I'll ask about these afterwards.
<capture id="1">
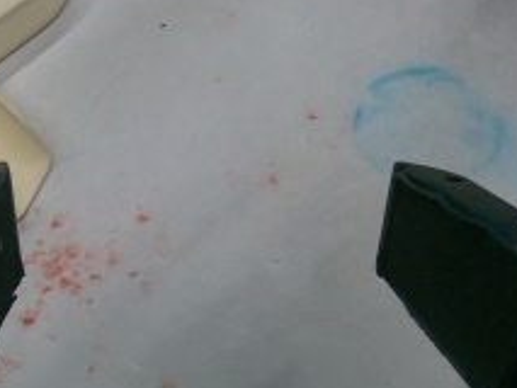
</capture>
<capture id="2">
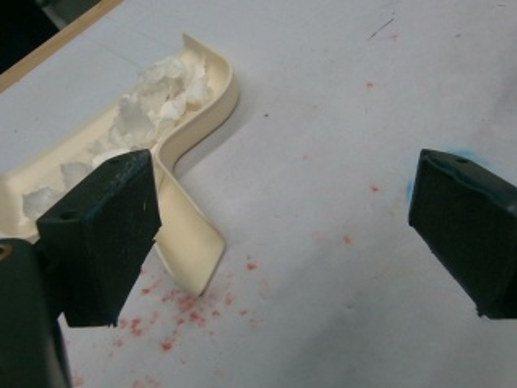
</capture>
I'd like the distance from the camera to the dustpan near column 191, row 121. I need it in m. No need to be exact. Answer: 0.21
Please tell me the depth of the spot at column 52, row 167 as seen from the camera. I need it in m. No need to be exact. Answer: 0.25
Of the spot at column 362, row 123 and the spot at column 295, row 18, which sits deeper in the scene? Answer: spot at column 295, row 18
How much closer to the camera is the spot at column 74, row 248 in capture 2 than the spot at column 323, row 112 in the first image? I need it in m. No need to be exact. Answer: 0.12
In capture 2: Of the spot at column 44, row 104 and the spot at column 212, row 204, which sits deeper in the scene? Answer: spot at column 44, row 104
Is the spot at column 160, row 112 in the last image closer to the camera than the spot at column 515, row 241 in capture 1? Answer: No
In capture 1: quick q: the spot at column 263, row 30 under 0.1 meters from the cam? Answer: No
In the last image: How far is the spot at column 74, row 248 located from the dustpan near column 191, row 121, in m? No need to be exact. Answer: 0.14
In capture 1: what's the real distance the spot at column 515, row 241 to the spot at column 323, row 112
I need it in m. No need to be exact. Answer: 0.12
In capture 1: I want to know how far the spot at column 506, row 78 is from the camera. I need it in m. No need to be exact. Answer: 0.19
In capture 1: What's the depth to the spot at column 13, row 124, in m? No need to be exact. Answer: 0.21
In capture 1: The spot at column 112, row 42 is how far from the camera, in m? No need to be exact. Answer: 0.23
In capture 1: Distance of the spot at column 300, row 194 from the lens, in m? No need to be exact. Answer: 0.18
